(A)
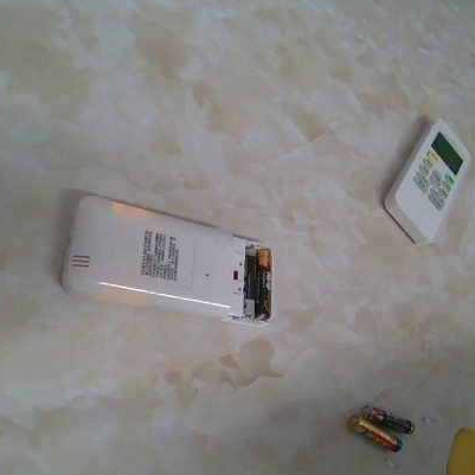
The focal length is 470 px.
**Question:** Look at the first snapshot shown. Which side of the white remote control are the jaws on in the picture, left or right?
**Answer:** left

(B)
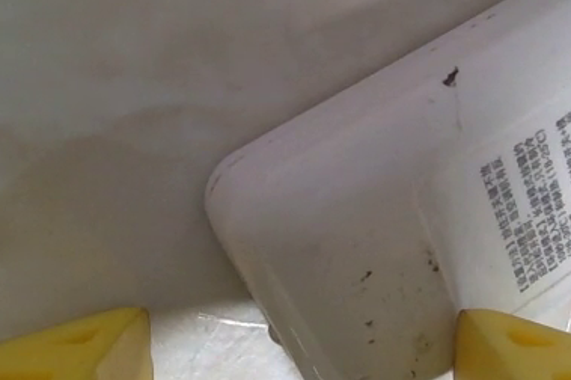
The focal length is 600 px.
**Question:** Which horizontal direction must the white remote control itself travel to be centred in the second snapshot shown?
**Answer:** left

